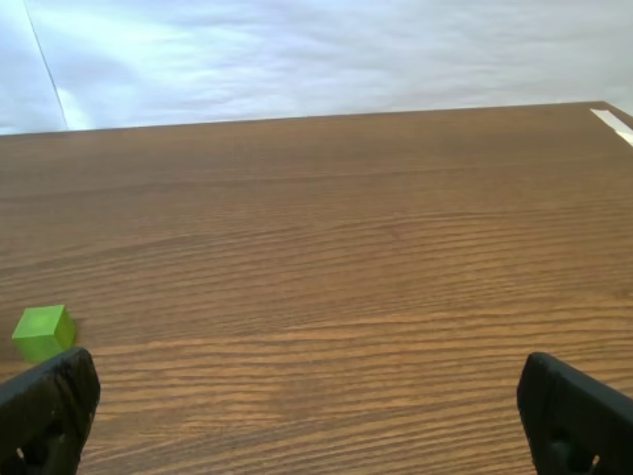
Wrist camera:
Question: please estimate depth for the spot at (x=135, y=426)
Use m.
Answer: Its depth is about 0.250 meters.

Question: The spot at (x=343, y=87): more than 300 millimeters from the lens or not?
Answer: yep

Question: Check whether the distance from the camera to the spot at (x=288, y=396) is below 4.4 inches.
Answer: nope

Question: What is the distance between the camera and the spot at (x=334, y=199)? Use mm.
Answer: Roughly 445 millimeters.

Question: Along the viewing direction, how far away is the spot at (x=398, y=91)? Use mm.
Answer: 615 millimeters.

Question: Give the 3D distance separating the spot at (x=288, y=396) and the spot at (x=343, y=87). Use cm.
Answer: It's about 45.5 centimeters.

